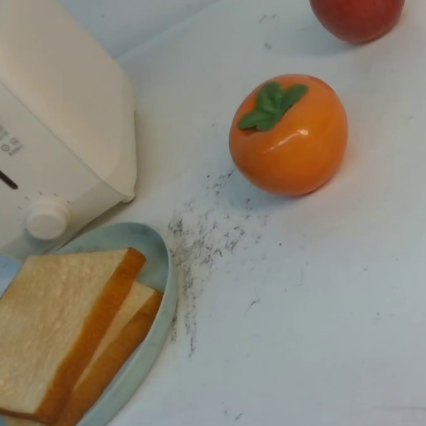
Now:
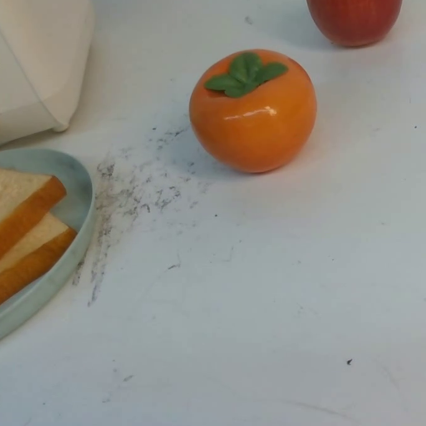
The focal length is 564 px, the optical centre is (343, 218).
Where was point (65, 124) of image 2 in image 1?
[130, 195]
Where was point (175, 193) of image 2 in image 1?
[240, 232]
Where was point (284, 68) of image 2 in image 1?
[305, 88]
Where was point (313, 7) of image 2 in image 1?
[320, 15]
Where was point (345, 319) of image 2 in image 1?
[422, 315]
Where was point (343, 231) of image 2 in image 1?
[401, 229]
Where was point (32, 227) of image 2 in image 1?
[125, 298]
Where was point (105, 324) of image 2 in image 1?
[208, 371]
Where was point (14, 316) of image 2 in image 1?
[129, 383]
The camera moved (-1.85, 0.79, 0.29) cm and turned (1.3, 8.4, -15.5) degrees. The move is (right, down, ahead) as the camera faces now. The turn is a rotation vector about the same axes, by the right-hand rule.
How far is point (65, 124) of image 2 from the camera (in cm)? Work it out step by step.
In image 1: (130, 195)
Lens distortion: small
With the camera's turn undone = (130, 195) rotated by (-1.3, -8.4, 15.5) degrees = (44, 135)
Shift in x = 44 - 65 = -21 px
Pixels from centre = 44 - 343 = -299 px
Depth = (focal length * move right - pixels from centre * move ahead) / shift = (564 * (-1.85) - (-299) * 0.29) / (-21) = (-1043.4 - (-86.71)) / (-21) = -956.69 / (-21) = 45.6 cm
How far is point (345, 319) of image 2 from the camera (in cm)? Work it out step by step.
In image 1: (422, 315)
Lens distortion: small
With the camera's turn undone = (422, 315) rotated by (-1.3, -8.4, 15.5) degrees = (310, 334)
Shift in x = 310 - 345 = -35 px
Pixels from centre = 310 - 343 = -33 px
Depth = (focal length * move right - pixels from centre * move ahead) / shift = (564 * (-1.85) - (-33) * 0.29) / (-35) = (-1043.4 - (-9.57)) / (-35) = -1033.83 / (-35) = 29.5 cm
